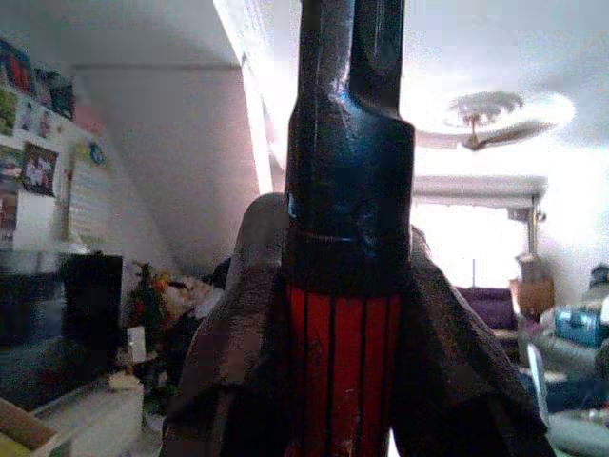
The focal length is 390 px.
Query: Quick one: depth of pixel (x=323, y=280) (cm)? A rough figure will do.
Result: 6 cm, roughly.
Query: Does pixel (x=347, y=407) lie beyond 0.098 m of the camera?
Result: Nope
